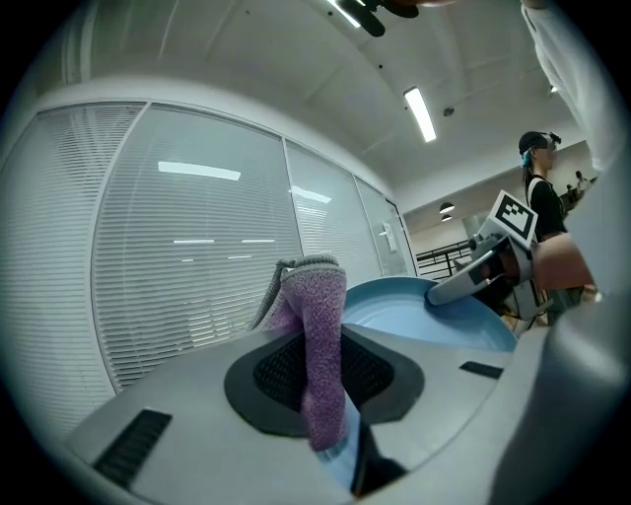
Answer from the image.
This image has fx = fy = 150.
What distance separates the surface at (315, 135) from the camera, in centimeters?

154.7 cm

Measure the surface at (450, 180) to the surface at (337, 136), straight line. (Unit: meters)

2.621 m

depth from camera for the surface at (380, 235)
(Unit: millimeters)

1944 mm

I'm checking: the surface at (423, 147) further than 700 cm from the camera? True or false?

false

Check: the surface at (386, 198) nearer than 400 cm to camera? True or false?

true

